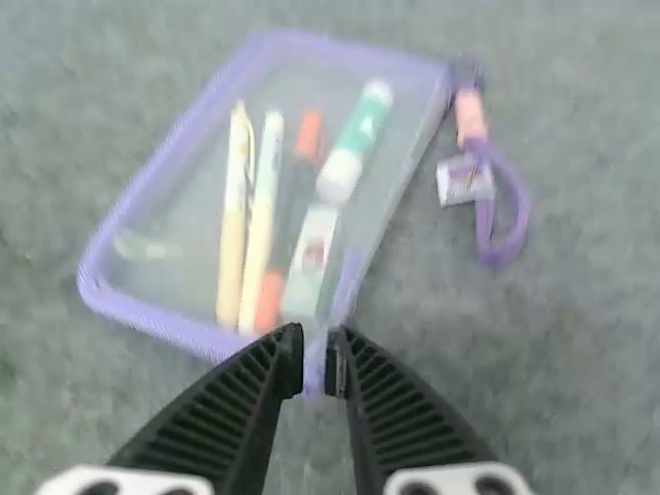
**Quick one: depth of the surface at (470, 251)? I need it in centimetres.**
~24 cm

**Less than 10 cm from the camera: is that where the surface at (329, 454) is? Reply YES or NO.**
NO

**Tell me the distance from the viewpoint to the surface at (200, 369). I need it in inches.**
~8 in

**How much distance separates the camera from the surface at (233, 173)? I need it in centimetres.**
~25 cm

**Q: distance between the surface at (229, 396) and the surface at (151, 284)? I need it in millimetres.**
~137 mm

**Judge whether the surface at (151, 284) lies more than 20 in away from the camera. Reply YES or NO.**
NO

